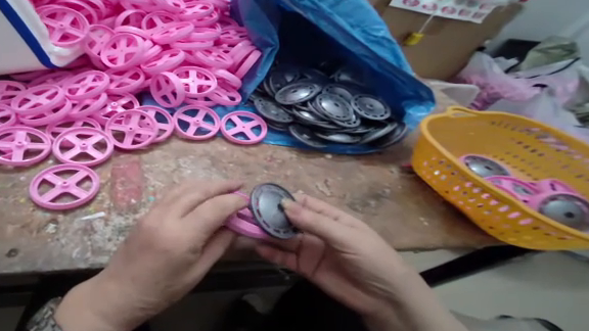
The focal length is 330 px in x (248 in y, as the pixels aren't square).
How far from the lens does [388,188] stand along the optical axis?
467 millimetres

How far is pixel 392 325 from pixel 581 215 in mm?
332

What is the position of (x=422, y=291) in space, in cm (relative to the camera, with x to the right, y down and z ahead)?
(7.7, 10.8, 27.3)

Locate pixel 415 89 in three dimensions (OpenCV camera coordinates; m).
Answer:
(0.161, -0.145, 0.509)

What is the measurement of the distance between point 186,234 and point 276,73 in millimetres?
414

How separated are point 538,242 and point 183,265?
13.84 inches

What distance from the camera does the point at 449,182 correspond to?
1.452ft

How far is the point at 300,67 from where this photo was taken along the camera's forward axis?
556mm

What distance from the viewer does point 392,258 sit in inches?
10.93

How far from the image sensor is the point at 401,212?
1.455 ft

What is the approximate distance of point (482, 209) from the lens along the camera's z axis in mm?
427

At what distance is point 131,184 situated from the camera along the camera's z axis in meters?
0.329

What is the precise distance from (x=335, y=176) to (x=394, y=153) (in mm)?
125

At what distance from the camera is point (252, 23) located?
41.9 cm

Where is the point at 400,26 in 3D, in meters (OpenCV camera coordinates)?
(0.312, -0.558, 1.047)

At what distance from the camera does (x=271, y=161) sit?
16.98 inches

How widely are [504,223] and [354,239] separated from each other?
212 mm
